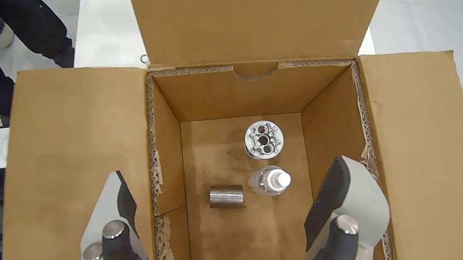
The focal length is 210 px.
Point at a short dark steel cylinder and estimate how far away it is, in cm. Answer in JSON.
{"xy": [226, 198], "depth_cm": 31.3}
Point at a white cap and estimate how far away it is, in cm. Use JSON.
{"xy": [270, 181], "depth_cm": 23.5}
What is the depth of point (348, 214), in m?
0.077
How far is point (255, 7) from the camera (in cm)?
17.3
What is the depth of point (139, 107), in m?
0.200
